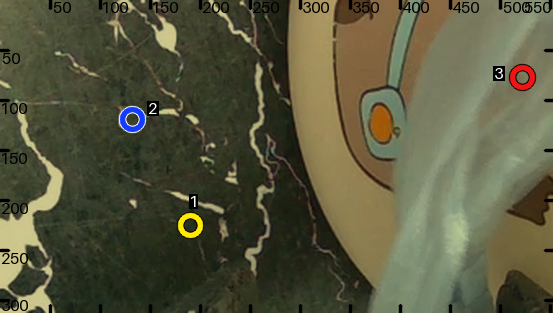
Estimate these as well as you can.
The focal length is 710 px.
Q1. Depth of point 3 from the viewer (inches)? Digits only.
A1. 4.3

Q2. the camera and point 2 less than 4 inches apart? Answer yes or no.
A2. No

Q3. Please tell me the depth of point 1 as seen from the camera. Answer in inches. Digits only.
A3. 7.7

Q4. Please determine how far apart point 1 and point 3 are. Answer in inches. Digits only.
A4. 4.4

